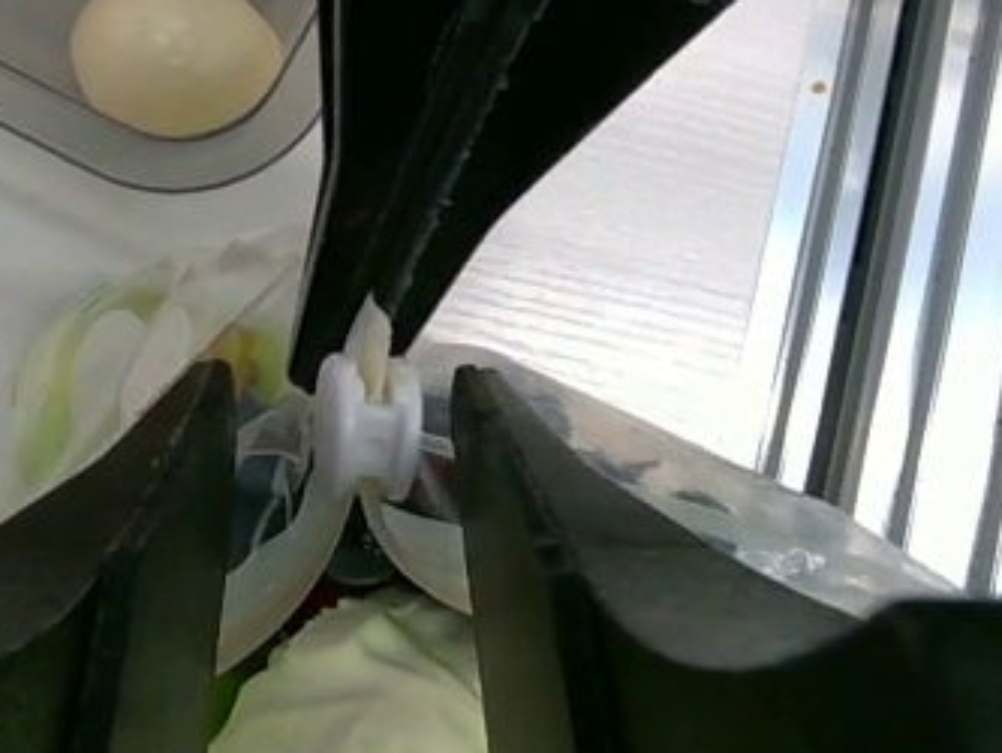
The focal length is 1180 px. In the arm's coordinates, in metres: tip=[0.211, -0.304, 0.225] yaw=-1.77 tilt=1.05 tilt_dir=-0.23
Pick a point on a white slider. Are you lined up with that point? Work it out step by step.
White slider: pixel (365, 411)
Spot straight below the gripper: (321, 440)
Offset right in the picture ≈ 0.001 m
Offset up in the picture ≈ -0.002 m
Picture right, in the arm's axes = (cos(yaw), sin(yaw)) = (cos(-1.77), sin(-1.77)) = (-0.198, -0.980)
Picture up, in the arm's axes = (-sin(yaw), cos(yaw)) = (0.980, -0.198)
Move = offset right · picture right + offset up · picture up = 0.001 · (-0.198, -0.980) + (-0.002) · (0.980, -0.198) = (-0.002, -0.001) m
New position = tip + move = (0.211, -0.304) + (-0.002, -0.001) = (0.209, -0.305) m
Length of the move = √((-0.002)² + (-0.001)²) = 0.002 m
Lined up (within 0.02 m)? 0.002 < 0.02, so yes
